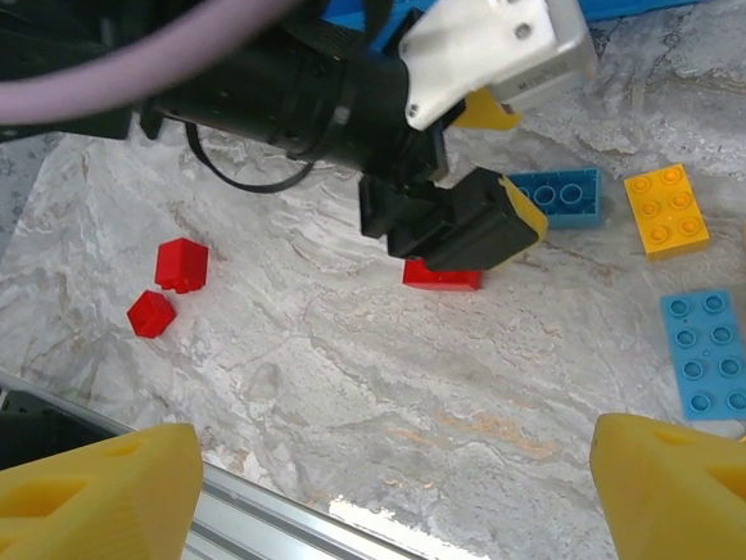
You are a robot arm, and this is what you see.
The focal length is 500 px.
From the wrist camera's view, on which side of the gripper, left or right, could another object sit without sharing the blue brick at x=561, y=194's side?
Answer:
Left.
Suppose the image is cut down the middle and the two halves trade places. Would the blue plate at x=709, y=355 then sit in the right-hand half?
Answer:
No.
